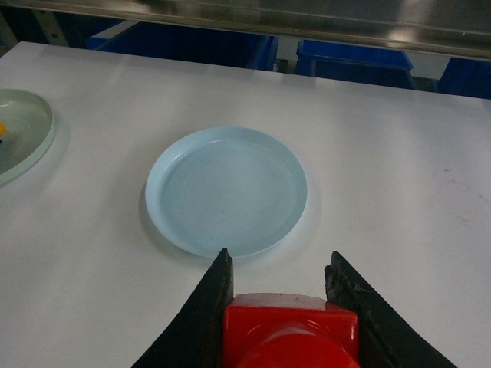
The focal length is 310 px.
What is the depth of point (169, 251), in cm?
32.1
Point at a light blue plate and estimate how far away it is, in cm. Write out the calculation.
Location: (226, 191)
Endpoints: (145, 197), (308, 187)
Span in the image = √((308 − 145)² + (197 − 187)²) = 163 px
Actual span ≈ 18.3 cm
Distance from the camera = focal length × actual span ÷ span in the image = 310 × 18.3 ÷ 163 = 34.8 cm
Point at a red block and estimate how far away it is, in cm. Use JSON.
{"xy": [291, 330], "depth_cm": 7.0}
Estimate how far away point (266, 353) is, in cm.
6.3
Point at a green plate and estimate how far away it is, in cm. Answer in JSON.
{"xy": [23, 130], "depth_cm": 41.4}
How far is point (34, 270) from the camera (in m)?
0.307
